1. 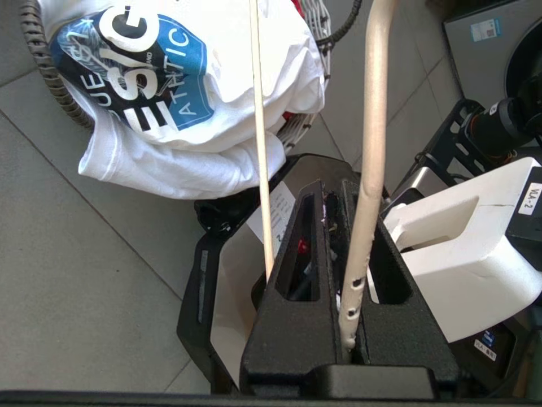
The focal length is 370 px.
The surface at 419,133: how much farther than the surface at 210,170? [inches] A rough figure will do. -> 36 in
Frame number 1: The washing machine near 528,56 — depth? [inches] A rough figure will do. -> 47 in
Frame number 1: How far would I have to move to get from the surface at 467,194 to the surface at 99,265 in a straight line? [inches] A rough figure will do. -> 24 in
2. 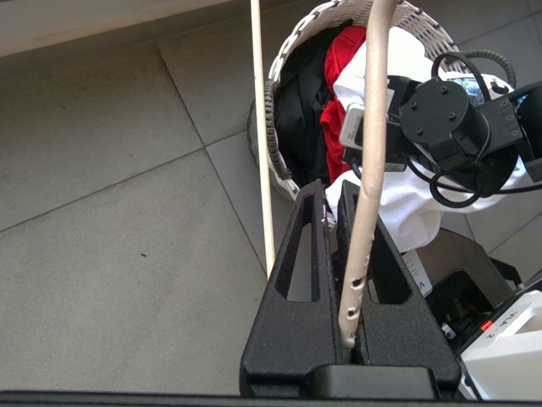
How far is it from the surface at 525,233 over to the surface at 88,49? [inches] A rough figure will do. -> 49 in
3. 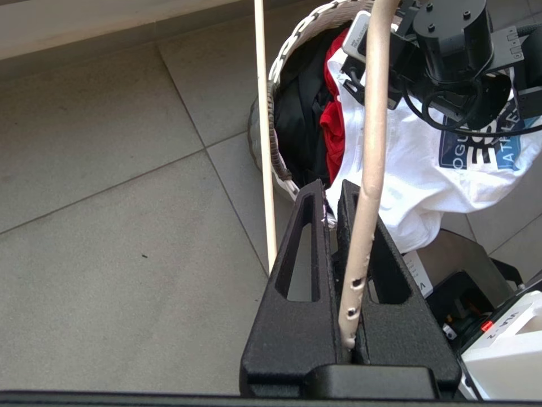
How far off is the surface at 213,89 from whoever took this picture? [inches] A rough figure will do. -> 31 in
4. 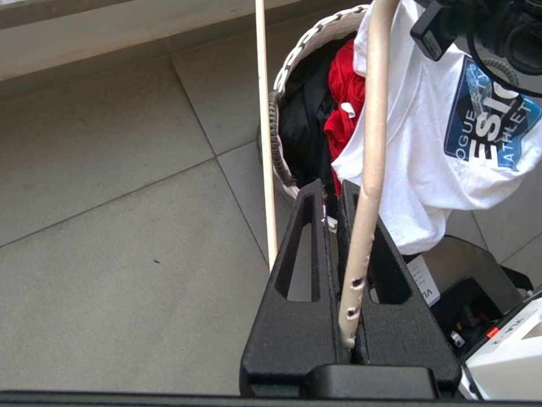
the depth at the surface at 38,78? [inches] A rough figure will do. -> 26 in
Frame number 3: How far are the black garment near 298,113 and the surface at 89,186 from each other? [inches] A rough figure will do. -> 17 in
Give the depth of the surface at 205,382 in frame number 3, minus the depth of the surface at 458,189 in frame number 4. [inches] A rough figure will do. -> 11 in
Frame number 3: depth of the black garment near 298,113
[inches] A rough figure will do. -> 21 in
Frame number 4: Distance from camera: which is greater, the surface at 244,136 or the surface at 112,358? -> The surface at 244,136
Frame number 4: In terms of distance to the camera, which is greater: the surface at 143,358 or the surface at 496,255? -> The surface at 496,255
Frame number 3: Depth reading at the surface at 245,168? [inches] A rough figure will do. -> 32 in
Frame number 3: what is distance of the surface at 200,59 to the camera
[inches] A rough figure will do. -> 31 in
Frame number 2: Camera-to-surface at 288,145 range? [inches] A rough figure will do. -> 21 in
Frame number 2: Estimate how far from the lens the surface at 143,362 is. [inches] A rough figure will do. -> 28 in
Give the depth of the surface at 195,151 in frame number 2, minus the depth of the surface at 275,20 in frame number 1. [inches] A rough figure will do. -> 14 in
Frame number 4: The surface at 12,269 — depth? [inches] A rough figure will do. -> 27 in
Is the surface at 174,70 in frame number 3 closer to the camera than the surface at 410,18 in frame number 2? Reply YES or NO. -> NO
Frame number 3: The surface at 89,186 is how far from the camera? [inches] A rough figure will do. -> 28 in
